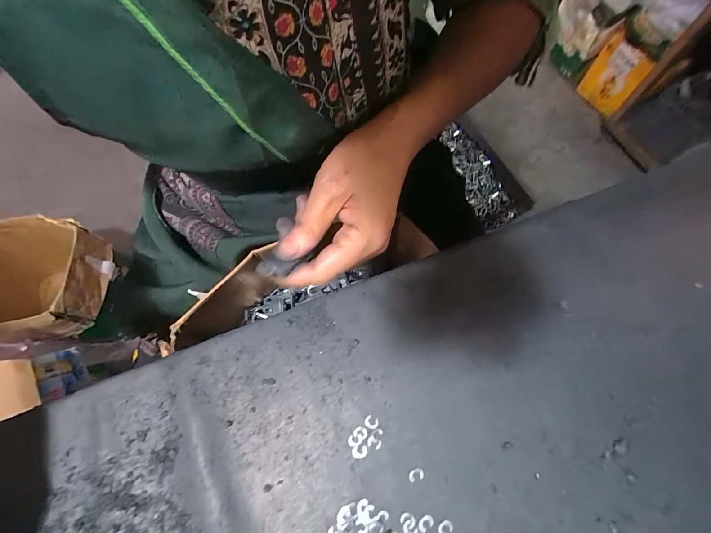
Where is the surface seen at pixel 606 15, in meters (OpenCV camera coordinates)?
(0.786, -0.785, 1.002)

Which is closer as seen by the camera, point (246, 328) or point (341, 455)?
point (341, 455)

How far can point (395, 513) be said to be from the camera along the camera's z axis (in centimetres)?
17.8

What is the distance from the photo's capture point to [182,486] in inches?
7.28

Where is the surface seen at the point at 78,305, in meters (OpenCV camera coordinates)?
(-0.672, 0.096, 0.777)

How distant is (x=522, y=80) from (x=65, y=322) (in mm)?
1023

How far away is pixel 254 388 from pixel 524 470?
17.0cm

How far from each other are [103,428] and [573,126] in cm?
143.8

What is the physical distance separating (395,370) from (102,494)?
184 millimetres

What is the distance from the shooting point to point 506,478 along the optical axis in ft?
0.605

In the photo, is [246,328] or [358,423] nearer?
[358,423]

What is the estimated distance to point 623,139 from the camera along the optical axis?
105.8cm

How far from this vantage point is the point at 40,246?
100.2 cm

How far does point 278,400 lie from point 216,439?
0.042 m

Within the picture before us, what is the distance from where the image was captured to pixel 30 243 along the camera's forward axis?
3.209 ft

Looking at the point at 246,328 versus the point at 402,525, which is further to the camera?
the point at 246,328

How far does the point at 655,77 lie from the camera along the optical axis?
2.860 feet

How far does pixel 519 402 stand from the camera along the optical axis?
0.648ft

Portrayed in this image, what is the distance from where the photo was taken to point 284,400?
7.94 inches

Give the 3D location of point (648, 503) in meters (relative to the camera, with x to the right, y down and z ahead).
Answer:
(0.161, 0.131, 0.176)

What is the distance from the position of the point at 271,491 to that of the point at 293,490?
1.3 cm
